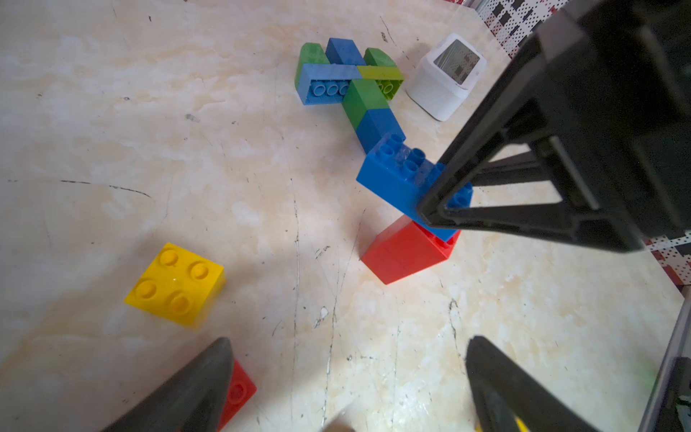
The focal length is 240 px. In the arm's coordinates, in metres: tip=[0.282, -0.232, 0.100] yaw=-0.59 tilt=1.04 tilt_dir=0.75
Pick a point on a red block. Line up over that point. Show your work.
Red block: at (406, 249)
Going straight down, the gripper lands at: (303, 356)
Error right in the picture ≈ 0.055 m
Error up in the picture ≈ 0.060 m
Picture right, in the arm's axes = (cos(yaw), sin(yaw)) = (cos(-0.59), sin(-0.59)) = (0.831, -0.556)
Picture up, in the arm's axes = (-sin(yaw), cos(yaw)) = (0.556, 0.831)
Move = error right * picture right + error up * picture up = 0.055 * (0.831, -0.556) + 0.060 * (0.556, 0.831) = (0.079, 0.019) m
Target = tip + move = (0.282, -0.232) + (0.079, 0.019) = (0.361, -0.213) m
Distance to move = sqrt(0.079^2 + 0.019^2) = 0.081 m
Lined up before the move (within 0.02 m)? 0.081 >= 0.02, so no
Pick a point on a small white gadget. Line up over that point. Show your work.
Small white gadget: at (452, 66)
Going straight down, the gripper lands at: (303, 356)
Error right in the picture ≈ 0.159 m
Error up in the picture ≈ 0.316 m
Picture right, in the arm's axes = (cos(yaw), sin(yaw)) = (cos(-0.59), sin(-0.59)) = (0.831, -0.556)
Picture up, in the arm's axes = (-sin(yaw), cos(yaw)) = (0.556, 0.831)
Move = error right * picture right + error up * picture up = 0.159 * (0.831, -0.556) + 0.316 * (0.556, 0.831) = (0.308, 0.174) m
Target = tip + move = (0.282, -0.232) + (0.308, 0.174) = (0.590, -0.058) m
Distance to move = sqrt(0.308^2 + 0.174^2) = 0.354 m
Lined up before the move (within 0.02 m)? 0.354 >= 0.02, so no
